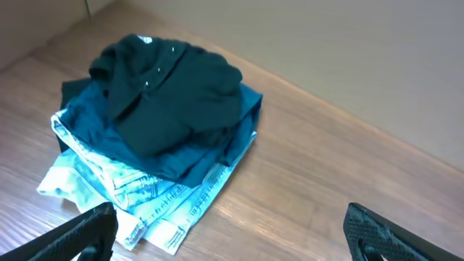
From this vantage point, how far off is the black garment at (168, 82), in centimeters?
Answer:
Roughly 35.1 centimeters
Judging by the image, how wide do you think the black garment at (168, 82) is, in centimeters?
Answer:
Roughly 20.6 centimeters
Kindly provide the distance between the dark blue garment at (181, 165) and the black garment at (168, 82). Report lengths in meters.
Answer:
Roughly 0.127 meters
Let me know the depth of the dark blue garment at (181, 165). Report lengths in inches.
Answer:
Roughly 12.6 inches
